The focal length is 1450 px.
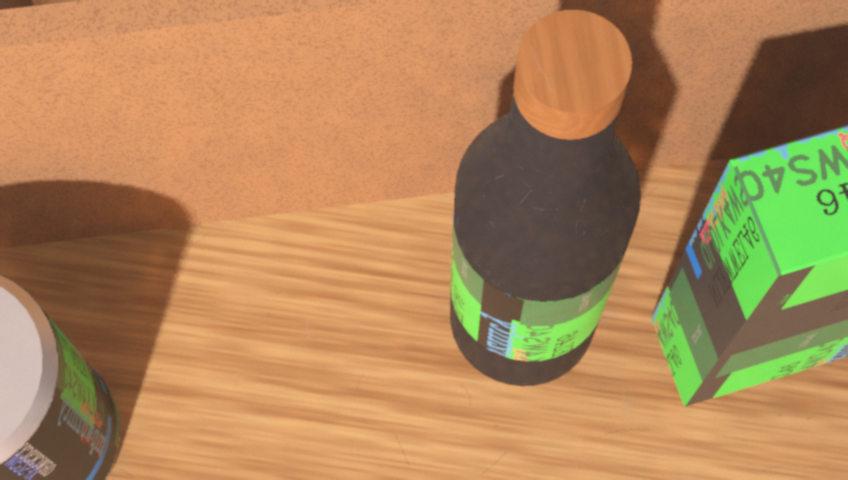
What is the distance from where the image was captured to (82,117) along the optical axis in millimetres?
503

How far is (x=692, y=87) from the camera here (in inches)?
21.51

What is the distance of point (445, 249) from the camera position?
23.89 inches

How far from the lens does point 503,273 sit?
0.463 metres

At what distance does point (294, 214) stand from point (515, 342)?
131mm

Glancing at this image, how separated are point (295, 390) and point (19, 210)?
0.131m

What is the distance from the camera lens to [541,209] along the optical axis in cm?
43.1

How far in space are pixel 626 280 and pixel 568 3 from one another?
165 mm

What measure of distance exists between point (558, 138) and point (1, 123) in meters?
0.211

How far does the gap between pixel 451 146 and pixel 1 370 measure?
0.633 ft

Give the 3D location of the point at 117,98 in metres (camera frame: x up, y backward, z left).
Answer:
(0.048, -0.493, 0.104)

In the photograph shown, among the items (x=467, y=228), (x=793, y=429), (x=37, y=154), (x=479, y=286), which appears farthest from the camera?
(x=793, y=429)

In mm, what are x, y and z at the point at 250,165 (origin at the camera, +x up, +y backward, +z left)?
(29, -561, 67)

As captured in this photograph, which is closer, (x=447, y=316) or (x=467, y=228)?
(x=467, y=228)

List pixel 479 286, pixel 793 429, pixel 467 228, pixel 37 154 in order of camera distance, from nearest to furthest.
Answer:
1. pixel 467 228
2. pixel 479 286
3. pixel 37 154
4. pixel 793 429

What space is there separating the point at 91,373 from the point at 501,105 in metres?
0.183

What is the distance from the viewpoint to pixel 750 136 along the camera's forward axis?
0.600 metres

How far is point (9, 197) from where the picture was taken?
559 mm

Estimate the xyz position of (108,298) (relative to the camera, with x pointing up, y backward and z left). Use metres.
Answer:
(-0.024, -0.600, 0.131)

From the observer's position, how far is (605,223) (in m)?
0.444

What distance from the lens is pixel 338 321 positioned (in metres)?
0.597

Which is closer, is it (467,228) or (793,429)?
(467,228)

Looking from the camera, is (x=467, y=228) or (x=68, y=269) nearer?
(x=467, y=228)
